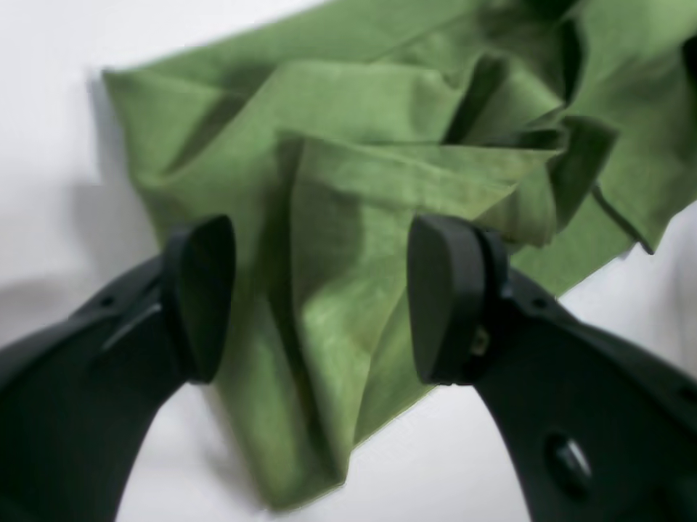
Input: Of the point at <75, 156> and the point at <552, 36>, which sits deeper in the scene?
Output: The point at <552, 36>.
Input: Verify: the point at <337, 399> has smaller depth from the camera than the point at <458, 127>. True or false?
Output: True.
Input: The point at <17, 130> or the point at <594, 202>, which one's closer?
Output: The point at <17, 130>.
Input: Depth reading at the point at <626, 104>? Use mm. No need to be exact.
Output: About 231 mm.
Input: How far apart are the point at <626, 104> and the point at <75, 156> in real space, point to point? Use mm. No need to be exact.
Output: About 279 mm.
